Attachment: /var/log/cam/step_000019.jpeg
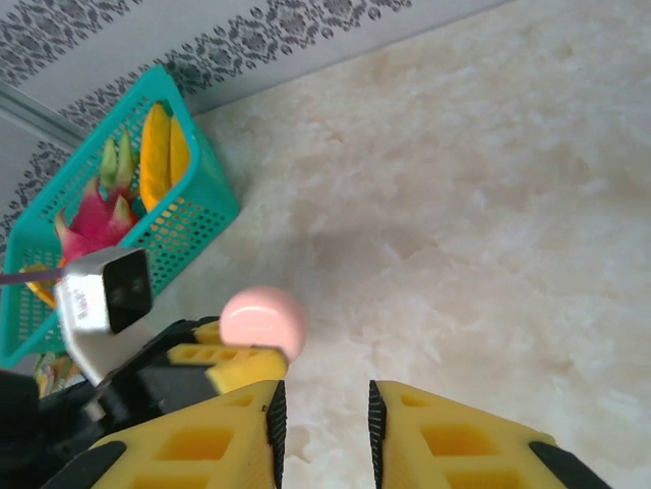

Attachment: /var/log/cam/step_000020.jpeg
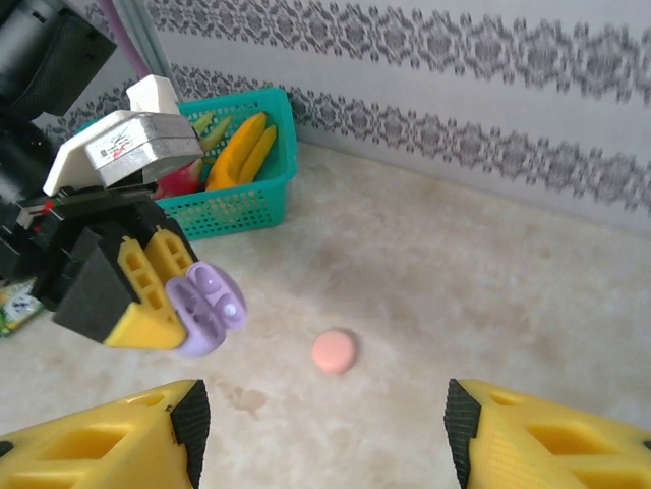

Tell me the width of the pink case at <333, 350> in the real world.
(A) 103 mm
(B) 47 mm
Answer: B
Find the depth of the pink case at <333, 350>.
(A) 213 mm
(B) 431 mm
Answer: B
